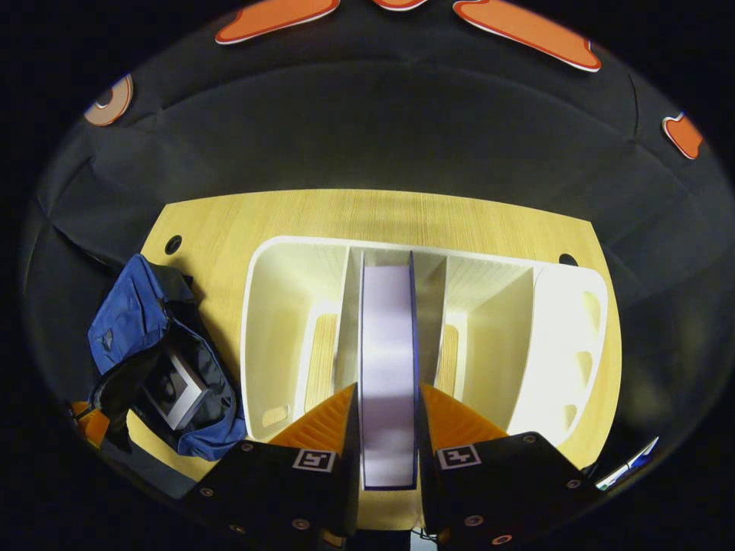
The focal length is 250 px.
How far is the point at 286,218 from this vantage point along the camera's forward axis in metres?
0.43

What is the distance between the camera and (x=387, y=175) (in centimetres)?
38.3

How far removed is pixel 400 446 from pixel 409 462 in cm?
1.5

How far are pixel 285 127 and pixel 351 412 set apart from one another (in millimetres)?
361

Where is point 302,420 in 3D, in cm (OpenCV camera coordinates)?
(-3.3, 7.9, 9.7)

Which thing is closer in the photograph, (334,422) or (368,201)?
(334,422)

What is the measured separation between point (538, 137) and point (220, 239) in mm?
569

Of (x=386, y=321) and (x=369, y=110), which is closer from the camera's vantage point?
(x=386, y=321)

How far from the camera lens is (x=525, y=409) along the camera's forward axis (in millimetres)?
150

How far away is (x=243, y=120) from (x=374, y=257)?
28.4 centimetres

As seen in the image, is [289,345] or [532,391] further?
[289,345]

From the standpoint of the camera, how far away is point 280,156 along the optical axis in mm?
332

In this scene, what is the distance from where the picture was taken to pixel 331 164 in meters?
0.36

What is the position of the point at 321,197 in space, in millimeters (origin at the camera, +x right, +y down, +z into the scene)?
(-88, -168, 441)

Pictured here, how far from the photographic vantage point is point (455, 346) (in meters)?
0.32

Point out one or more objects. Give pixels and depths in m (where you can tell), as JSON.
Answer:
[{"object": "schoolbag", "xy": [132, 314]}, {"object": "white bookshelf", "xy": [255, 306], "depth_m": 0.215}]

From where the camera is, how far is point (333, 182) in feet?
1.37

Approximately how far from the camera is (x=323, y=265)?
235 mm
